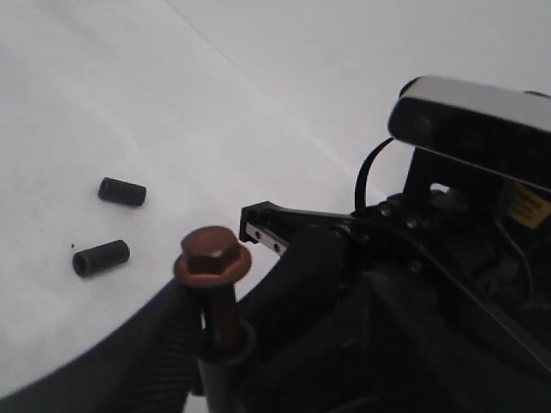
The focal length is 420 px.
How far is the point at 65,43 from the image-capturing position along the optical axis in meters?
0.474

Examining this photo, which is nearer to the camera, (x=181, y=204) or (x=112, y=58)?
(x=181, y=204)

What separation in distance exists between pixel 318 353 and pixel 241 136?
0.460 meters

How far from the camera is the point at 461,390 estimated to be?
0.213 ft

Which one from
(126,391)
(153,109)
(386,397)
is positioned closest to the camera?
(126,391)

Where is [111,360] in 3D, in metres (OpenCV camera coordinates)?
(-0.029, 0.030, 0.074)

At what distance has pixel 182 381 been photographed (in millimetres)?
101

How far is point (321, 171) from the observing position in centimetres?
64.7

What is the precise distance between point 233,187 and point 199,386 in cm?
34.7

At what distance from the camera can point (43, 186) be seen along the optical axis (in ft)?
1.044

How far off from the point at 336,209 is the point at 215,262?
48.8 cm

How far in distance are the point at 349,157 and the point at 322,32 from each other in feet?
0.680

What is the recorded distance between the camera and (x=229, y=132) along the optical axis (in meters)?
0.557

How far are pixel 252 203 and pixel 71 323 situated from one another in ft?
0.790

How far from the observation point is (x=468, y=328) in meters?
0.151

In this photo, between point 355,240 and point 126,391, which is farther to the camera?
point 355,240

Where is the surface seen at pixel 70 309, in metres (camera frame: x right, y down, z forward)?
(-0.126, 0.074, 0.263)

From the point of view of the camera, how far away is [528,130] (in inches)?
5.59

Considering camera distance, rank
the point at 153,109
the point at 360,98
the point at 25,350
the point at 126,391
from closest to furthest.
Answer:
the point at 126,391 → the point at 25,350 → the point at 153,109 → the point at 360,98

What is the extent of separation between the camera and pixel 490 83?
0.611 metres

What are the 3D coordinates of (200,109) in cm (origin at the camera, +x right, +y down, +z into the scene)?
(-9.9, -10.2, 55.3)

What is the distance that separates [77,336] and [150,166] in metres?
0.190

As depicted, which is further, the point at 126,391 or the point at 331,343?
the point at 331,343
